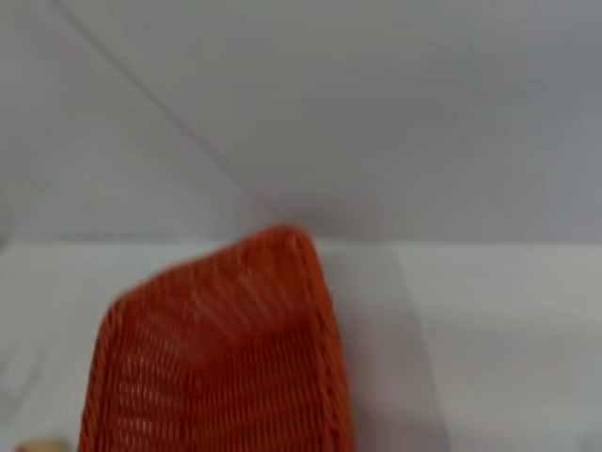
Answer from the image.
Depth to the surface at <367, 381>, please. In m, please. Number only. 0.456
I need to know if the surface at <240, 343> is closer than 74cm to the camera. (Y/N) Y
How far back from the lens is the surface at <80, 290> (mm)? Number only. 699
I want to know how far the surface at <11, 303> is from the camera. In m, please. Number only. 0.765
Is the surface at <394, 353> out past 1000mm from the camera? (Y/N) N
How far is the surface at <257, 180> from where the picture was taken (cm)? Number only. 50.3
